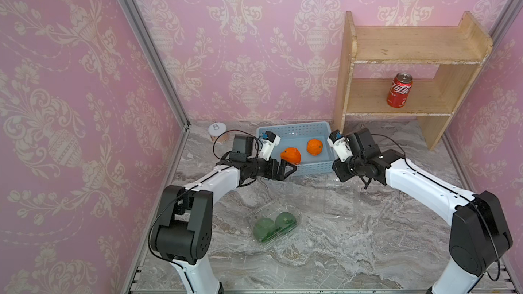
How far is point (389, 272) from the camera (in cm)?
83.3
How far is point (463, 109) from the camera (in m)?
1.143
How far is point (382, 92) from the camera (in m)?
1.032
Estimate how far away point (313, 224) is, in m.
0.926
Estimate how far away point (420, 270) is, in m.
0.835
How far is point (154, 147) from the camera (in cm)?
103.3
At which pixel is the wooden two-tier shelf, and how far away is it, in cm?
(435, 101), 99.8 cm
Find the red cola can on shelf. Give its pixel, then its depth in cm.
(397, 97), 95.0 cm
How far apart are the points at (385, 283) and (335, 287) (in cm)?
15.2
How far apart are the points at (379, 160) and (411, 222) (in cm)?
40.9
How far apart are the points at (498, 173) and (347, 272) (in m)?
0.627
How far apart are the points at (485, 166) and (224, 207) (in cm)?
97.2
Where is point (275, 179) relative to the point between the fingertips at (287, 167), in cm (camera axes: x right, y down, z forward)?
-3.3, 3.0, -9.0
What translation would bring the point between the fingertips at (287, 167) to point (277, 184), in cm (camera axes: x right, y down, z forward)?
-4.4, 7.0, 8.7
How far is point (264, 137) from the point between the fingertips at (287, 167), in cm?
14.2
